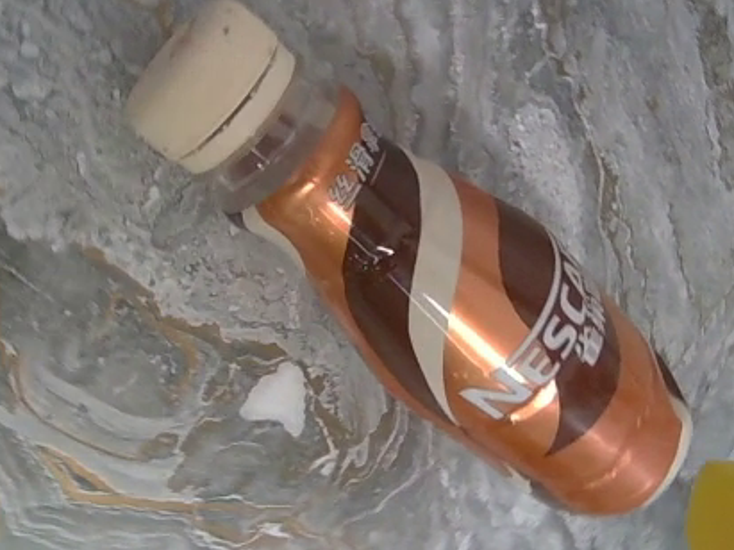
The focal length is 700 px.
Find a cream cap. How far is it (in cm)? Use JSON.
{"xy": [213, 84], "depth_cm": 12.3}
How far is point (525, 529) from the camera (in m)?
0.261
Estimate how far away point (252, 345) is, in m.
0.174
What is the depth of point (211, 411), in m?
0.170
